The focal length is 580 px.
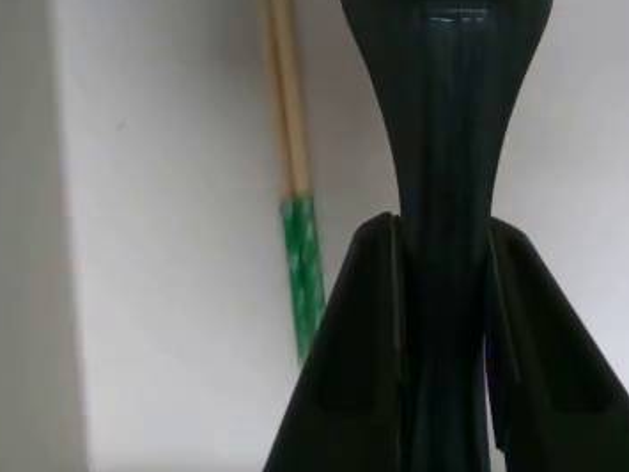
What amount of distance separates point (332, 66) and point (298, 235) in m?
0.067

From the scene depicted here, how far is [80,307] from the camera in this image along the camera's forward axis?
25.9 cm

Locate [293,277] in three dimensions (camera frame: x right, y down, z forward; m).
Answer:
(-0.008, 0.017, 0.237)

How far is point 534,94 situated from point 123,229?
0.555 feet

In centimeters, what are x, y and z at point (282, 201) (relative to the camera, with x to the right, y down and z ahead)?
(-1.2, -1.4, 23.5)

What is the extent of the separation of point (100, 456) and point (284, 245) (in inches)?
5.18

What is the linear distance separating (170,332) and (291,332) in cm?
4.8

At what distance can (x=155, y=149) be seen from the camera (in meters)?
0.231

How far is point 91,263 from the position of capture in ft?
0.832

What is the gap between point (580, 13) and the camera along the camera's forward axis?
20.0 cm

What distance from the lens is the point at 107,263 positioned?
250mm

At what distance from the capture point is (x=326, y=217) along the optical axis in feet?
0.775

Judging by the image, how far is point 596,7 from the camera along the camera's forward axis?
0.199m

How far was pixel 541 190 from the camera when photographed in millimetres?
212
